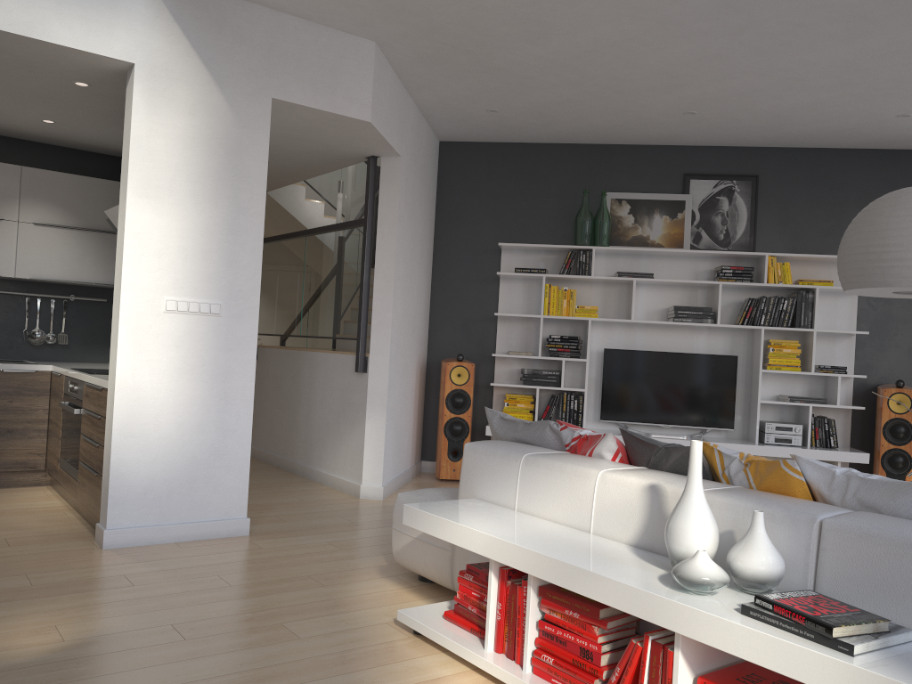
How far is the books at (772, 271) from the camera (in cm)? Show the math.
Opposite edges: (772, 256), (772, 283)
Physical span ≈ 22.5 cm
Span in the image = 283 - 256 = 27 px
Focal length ≈ 790 px
Depth = focal length × physical span / span in the image = 790 × 22.5 / 27 = 658.3 cm
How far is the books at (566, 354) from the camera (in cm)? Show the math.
Opposite edges: (548, 353), (580, 354)
Physical span ≈ 27.5 cm
Span in the image = √((580 - 548)² + (354 - 353)²) = 32 px
Depth = focal length × physical span / span in the image = 790 × 27.5 / 32 = 678.9 cm
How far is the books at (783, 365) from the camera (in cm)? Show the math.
Opposite edges: (767, 365), (800, 365)
Physical span ≈ 27.5 cm
Span in the image = 800 - 767 = 33 px
Depth = focal length × physical span / span in the image = 790 × 27.5 / 33 = 658.3 cm
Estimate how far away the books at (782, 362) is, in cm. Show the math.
Opposite edges: (767, 361), (800, 362)
Physical span ≈ 27.0 cm
Span in the image = √((800 - 767)² + (362 - 361)²) = 33 px
Depth = focal length × physical span / span in the image = 790 × 27.0 / 33 = 646.4 cm
